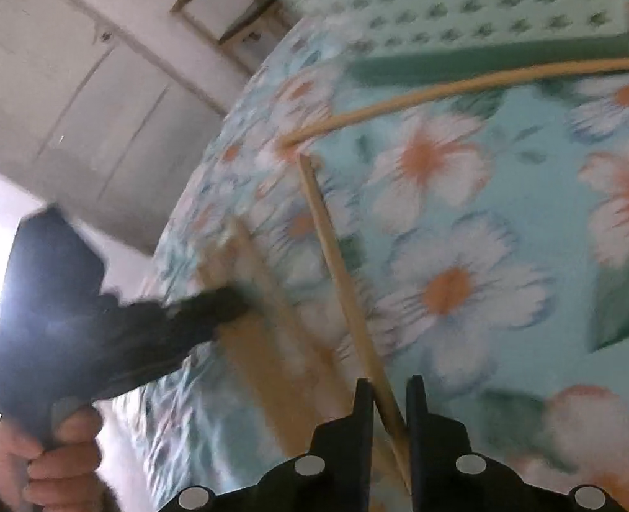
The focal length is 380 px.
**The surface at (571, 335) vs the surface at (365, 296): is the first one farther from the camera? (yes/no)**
no

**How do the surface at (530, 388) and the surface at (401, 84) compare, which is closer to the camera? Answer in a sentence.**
When the surface at (530, 388) and the surface at (401, 84) are compared by distance to the camera, the closer is the surface at (530, 388).

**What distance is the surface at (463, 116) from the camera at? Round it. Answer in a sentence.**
The surface at (463, 116) has a depth from the camera of 7 inches.

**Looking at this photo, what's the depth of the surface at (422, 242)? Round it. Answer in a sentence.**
The surface at (422, 242) appears at a camera distance of 6 inches.

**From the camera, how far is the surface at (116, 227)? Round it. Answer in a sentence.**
Measured from the camera, the surface at (116, 227) is 68 inches away.

